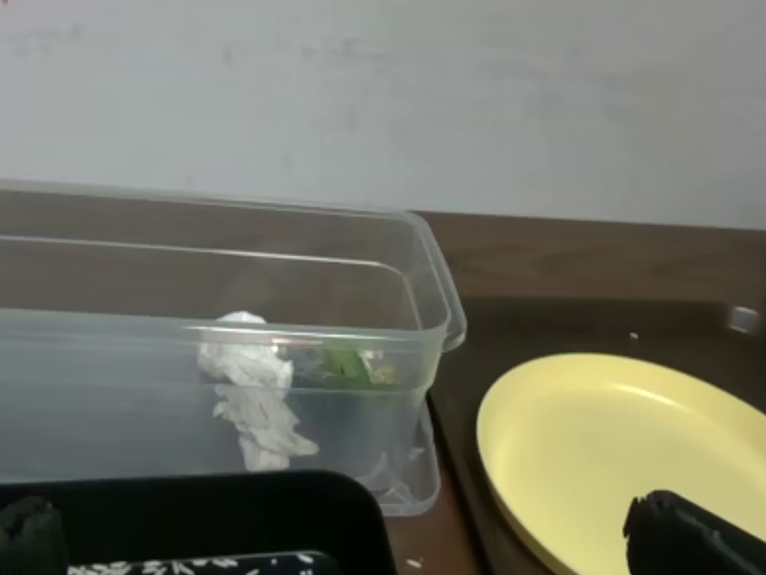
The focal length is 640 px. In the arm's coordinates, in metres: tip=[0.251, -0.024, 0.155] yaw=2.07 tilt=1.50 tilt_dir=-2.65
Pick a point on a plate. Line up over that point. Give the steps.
Plate: pixel (607, 428)
Spot straight below the gripper: below the image
Gap right in the image ≈ 0.170 m
Gap up in the image ≈ 0.214 m
Image right, in the arm's axes = (cos(yaw), sin(yaw)) = (cos(2.07), sin(2.07)) = (-0.479, 0.878)
Image up, in the arm's axes = (-sin(yaw), cos(yaw)) = (-0.878, -0.479)
Move = gap right × image right + gap up × image up = 0.170 × (-0.479, 0.878) + 0.214 × (-0.878, -0.479) = (-0.269, 0.047) m
Goal = tip + move = (0.251, -0.024) + (-0.269, 0.047) = (-0.018, 0.023) m
Distance to move = √((-0.269)² + 0.047²) = 0.273 m
Lined up before moving (within 0.02 m)? 0.273 ≥ 0.02, so no
